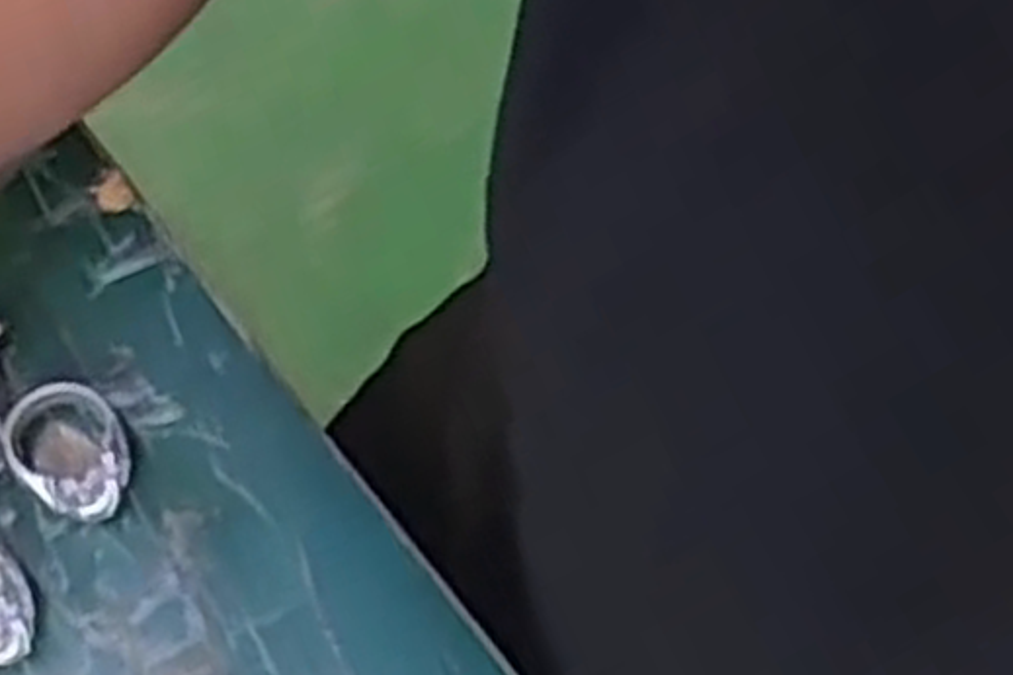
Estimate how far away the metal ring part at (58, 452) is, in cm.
32.5
